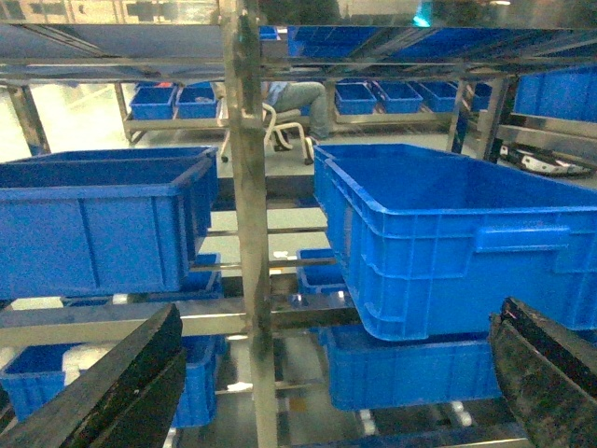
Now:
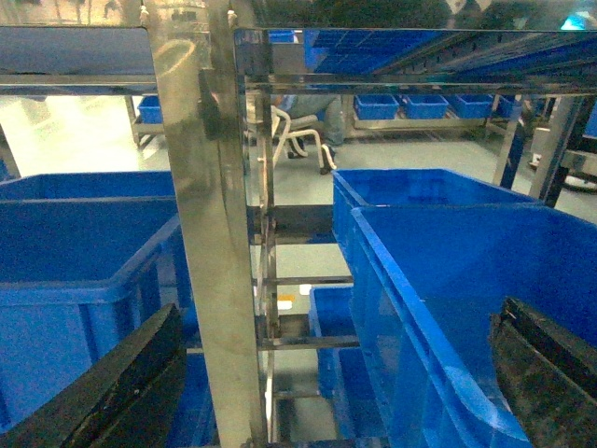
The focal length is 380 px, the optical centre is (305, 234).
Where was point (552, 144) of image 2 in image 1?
[489, 121]
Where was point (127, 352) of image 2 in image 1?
on the gripper
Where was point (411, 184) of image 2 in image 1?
[378, 155]
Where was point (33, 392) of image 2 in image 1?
[113, 268]
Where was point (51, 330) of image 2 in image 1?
[130, 219]
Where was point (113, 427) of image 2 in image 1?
on the gripper
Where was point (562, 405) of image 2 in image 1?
on the gripper
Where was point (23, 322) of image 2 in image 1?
[112, 214]
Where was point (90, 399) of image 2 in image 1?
on the gripper
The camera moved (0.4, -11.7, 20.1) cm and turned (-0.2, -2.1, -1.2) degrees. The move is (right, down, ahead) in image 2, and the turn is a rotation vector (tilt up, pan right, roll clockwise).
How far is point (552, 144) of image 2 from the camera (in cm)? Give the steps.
In image 1: (489, 121)
Lens distortion: small
With the camera's turn undone = (489, 121) rotated by (0.2, 2.1, 1.2) degrees = (509, 122)
Disparity in x = 509 − 552 = -43 px
Pixels from centre = 509 − 305 = 204 px
Depth = (focal length × move right − pixels from centre × move ahead) / disparity = (380 × 0.4 − 204 × 20.1) / (-43) = (152 − 4100.4) / (-43) = -3948.4 / (-43) = 91.8 cm
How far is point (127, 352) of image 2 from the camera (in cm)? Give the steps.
In image 1: it moves with the camera, so can't triangulate
Estimated depth ≈ 7.8 cm
